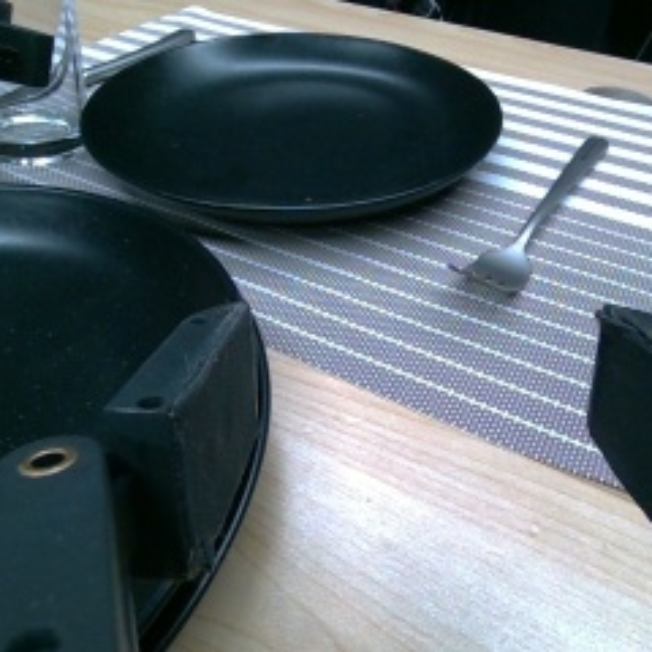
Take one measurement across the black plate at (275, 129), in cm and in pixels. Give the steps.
Real size: about 20.2 cm
Opposite edges: (82, 127), (501, 127)
Size in the image = 501 - 82 = 419 px
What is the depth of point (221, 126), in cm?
32.1
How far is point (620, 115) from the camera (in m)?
0.371
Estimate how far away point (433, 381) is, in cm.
20.5
